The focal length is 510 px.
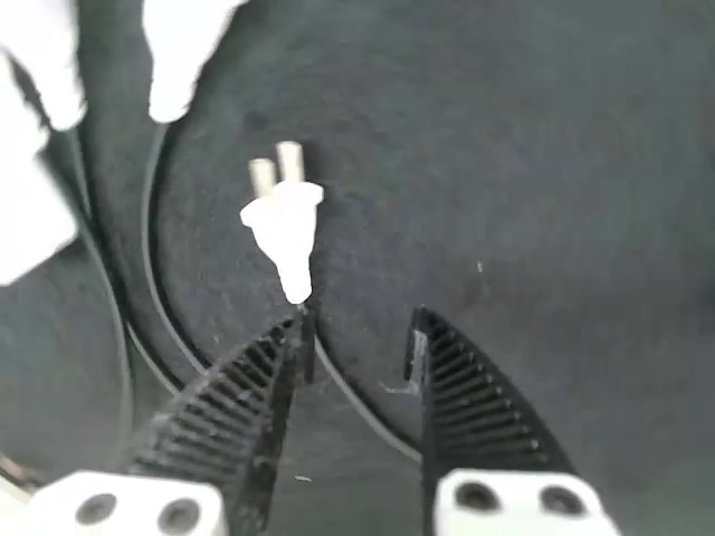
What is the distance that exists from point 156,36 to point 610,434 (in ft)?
0.69

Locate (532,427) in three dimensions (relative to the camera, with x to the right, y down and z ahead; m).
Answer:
(0.033, 0.030, 0.092)

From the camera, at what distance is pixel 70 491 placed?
75 millimetres

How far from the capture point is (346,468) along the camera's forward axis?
0.22 m

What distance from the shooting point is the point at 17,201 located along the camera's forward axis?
0.15m

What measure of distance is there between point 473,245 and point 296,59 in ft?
0.26

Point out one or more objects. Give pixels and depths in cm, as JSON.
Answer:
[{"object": "white two-prong plug", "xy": [285, 223], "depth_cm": 16.2}]

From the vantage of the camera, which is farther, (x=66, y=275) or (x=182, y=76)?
(x=66, y=275)

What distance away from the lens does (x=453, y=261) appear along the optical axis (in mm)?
169

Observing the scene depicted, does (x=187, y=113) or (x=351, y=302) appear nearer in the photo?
(x=187, y=113)

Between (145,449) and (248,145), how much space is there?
96mm

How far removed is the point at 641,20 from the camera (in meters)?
0.13

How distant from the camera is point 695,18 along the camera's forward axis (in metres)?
0.13

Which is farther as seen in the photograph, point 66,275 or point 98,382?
point 98,382

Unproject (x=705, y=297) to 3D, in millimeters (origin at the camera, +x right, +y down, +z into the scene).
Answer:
(117, 12, 168)

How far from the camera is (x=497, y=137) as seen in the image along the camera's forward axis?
0.487 ft

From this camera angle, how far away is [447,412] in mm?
96
